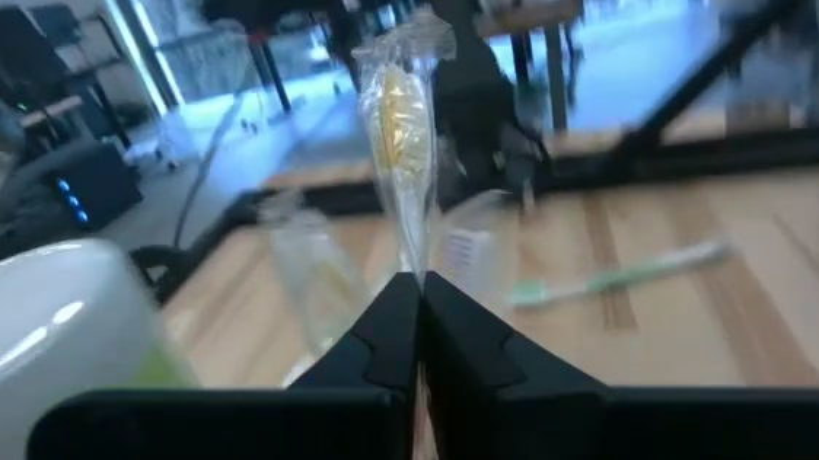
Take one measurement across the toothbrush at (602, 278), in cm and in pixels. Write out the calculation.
Real span ~ 18.4 cm
Edge pixels: (508, 299), (730, 250)
Apparent span = sqrt((730 - 508)**2 + (299 - 250)**2) = 227 px
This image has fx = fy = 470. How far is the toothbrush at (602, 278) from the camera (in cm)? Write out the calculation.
Distance from the camera = focal length * real span / apparent span = 470 * 18.4 / 227 = 38.1 cm
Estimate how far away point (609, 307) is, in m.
0.367
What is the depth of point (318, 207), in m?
0.644
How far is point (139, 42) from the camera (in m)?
4.736
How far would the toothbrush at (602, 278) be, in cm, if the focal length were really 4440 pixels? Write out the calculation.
Distance from the camera = focal length * real span / apparent span = 4440 * 18.4 / 227 = 359.9 cm
